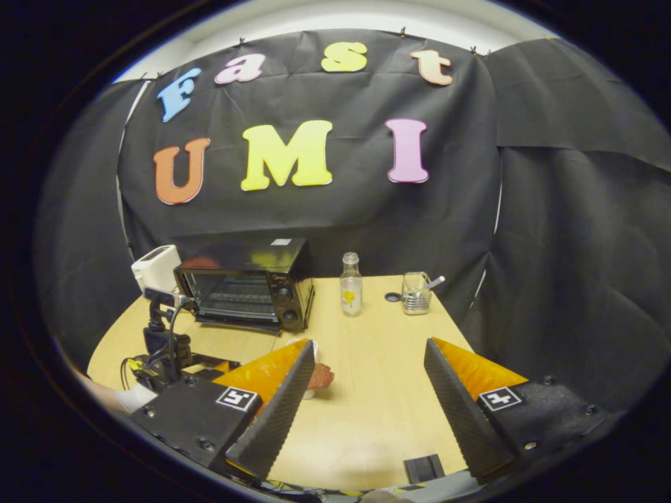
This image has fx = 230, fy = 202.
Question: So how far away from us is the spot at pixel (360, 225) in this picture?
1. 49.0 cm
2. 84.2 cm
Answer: 2

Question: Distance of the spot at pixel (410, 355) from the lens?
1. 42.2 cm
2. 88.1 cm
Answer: 1

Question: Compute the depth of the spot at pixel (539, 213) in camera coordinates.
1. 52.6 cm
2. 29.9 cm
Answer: 1

